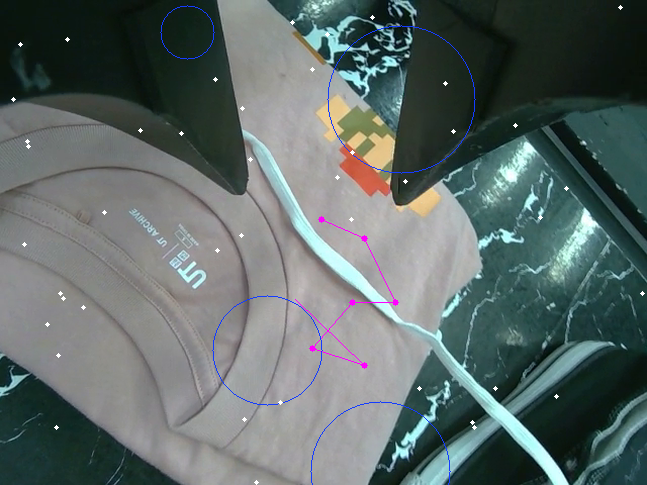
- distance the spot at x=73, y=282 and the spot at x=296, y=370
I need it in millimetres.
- Between the spot at x=73, y=282 and the spot at x=296, y=370, the distance is 121 mm.
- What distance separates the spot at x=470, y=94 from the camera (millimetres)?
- The depth of the spot at x=470, y=94 is 74 mm.
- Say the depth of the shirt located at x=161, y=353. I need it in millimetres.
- As far as I can tell, the shirt located at x=161, y=353 is 203 mm from the camera.
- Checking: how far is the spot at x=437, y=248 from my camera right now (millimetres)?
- From the viewpoint of this photo, the spot at x=437, y=248 is 243 mm away.
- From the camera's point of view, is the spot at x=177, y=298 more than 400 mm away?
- nope
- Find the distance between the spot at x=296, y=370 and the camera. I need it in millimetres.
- In this image, the depth of the spot at x=296, y=370 is roughly 207 mm.
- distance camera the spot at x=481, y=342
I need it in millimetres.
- The distance from the camera to the spot at x=481, y=342 is 273 mm.
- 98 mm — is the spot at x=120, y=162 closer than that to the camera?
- nope
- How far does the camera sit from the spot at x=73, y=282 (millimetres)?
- From the viewpoint of this photo, the spot at x=73, y=282 is 196 mm away.
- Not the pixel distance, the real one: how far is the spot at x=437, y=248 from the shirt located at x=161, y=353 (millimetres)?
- The distance of the spot at x=437, y=248 from the shirt located at x=161, y=353 is about 168 mm.
